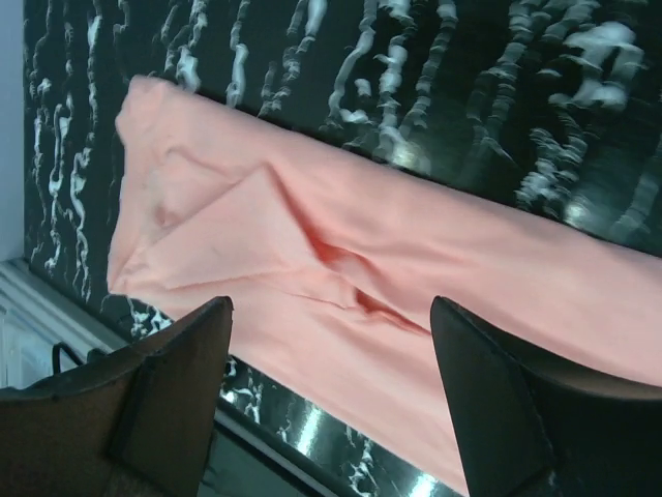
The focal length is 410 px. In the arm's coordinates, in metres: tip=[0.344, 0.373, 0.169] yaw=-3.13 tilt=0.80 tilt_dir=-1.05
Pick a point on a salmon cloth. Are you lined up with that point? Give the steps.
Salmon cloth: pixel (332, 249)
Where the gripper would land if it went straight down: (430, 243)
Gap right in the image ≈ -0.068 m
Gap up in the image ≈ -0.006 m
Image right, in the arm's axes = (cos(yaw), sin(yaw)) = (cos(-3.13), sin(-3.13)) = (-1.000, -0.012)
Image up, in the arm's axes = (-sin(yaw), cos(yaw)) = (0.012, -1.000)
Move = gap right × image right + gap up × image up = -0.068 × (-1.000, -0.012) + (-0.006) × (0.012, -1.000) = (0.068, 0.007) m
Target = tip + move = (0.344, 0.373) + (0.068, 0.007) = (0.412, 0.380) m
Distance to move = √(0.068² + 0.007²) = 0.068 m
Lined up (within 0.02 m)? 0.068 ≥ 0.02, so no
